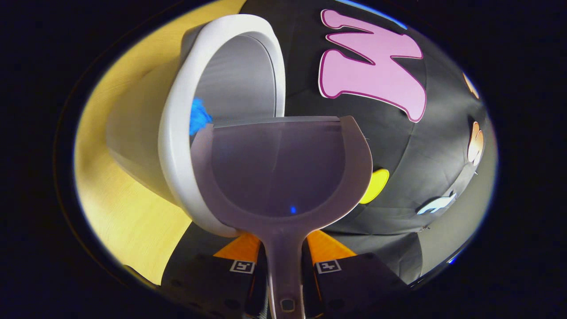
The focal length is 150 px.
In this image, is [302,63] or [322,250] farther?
[302,63]

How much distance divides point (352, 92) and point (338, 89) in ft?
0.129

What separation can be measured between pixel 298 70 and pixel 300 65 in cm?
1.8

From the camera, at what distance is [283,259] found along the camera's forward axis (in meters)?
0.080

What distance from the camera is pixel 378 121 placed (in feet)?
1.080

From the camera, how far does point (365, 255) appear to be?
60mm

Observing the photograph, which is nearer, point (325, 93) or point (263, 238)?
point (263, 238)

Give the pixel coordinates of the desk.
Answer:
(128, 212)

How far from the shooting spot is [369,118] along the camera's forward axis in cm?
33.1

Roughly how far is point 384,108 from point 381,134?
0.096m

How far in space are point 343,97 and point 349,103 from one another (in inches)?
0.91

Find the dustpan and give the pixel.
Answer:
(279, 170)

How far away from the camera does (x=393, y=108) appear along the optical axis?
0.287m

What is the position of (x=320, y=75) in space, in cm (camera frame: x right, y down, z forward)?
(9.4, -26.1, 29.6)

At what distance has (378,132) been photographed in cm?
35.0

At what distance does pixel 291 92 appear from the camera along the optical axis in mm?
350

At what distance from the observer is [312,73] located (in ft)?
0.993

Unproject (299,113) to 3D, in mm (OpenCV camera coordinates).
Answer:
(43, -160, 378)

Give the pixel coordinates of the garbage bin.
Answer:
(177, 146)

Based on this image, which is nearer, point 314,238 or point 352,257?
point 352,257
